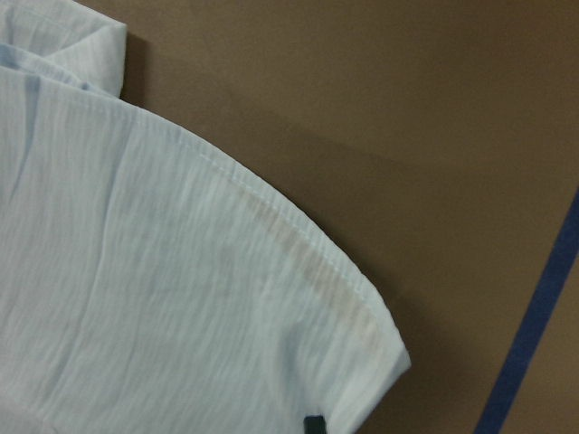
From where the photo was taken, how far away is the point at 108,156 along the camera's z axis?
203 mm

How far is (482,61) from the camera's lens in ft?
0.58

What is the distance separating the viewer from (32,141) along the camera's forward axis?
215 millimetres

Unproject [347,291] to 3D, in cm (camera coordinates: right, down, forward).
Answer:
(2.3, 3.1, 16.8)

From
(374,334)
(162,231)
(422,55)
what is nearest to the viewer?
(374,334)

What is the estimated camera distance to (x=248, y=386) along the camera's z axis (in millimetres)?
187

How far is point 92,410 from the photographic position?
21.1cm

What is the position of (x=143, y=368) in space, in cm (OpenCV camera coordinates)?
(-7.2, 7.5, 20.5)

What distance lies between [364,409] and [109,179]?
0.507ft

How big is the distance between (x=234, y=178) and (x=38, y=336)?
13.7 cm

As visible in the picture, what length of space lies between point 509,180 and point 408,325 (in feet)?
0.25

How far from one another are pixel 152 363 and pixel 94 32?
6.50 inches

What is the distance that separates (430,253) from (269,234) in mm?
72

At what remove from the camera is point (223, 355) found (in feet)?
0.64

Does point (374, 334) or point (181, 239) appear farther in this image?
point (181, 239)

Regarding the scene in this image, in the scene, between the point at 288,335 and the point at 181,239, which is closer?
the point at 288,335

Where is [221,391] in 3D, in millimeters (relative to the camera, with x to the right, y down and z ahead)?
(-32, 81, 192)

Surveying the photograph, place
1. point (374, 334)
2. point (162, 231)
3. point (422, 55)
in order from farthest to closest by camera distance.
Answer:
point (162, 231)
point (422, 55)
point (374, 334)

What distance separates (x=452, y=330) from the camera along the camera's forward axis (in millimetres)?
185

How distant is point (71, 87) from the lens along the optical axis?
20.9 centimetres

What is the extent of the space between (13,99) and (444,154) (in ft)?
0.71

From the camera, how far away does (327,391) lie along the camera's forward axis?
0.17 metres
